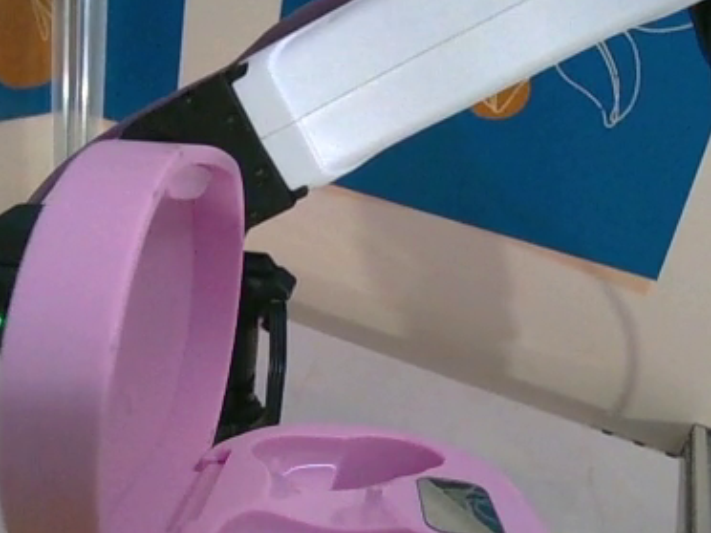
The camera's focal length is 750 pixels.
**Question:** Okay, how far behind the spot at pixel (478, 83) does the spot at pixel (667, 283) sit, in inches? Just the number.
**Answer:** 16.0

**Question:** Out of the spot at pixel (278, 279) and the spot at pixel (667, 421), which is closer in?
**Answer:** spot at pixel (278, 279)

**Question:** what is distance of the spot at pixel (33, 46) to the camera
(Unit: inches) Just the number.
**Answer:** 31.9

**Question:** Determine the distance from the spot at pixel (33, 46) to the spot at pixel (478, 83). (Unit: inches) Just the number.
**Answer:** 26.7

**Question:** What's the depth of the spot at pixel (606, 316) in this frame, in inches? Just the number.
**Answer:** 28.3

